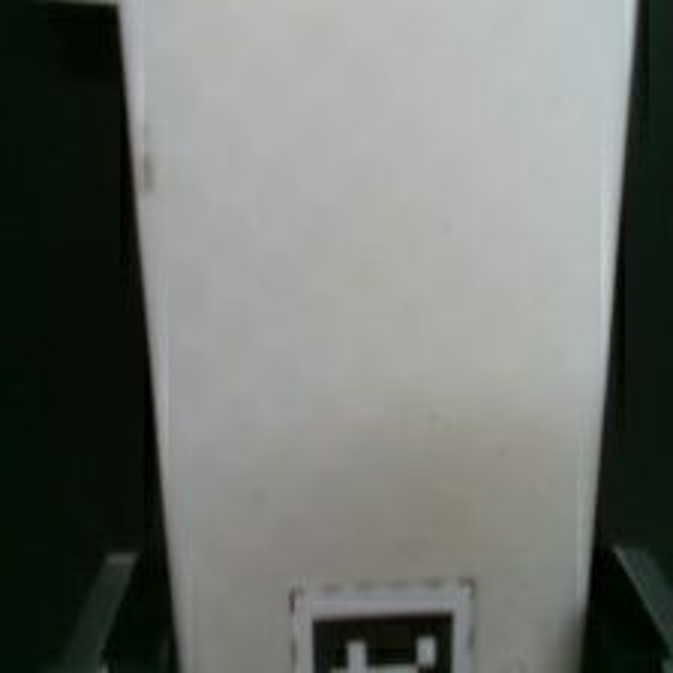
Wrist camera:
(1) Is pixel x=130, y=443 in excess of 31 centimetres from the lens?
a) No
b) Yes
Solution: a) No
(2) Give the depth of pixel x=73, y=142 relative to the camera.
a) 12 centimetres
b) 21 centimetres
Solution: b) 21 centimetres
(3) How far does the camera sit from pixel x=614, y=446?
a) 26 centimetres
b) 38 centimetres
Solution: a) 26 centimetres
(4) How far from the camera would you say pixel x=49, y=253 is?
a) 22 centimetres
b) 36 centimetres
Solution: a) 22 centimetres
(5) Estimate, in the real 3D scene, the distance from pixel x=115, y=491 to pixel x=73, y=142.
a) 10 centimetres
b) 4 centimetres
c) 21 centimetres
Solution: a) 10 centimetres
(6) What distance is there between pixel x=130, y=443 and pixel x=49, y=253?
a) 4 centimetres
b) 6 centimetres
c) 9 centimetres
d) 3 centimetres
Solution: b) 6 centimetres
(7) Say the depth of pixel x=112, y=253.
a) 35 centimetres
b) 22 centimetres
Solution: b) 22 centimetres
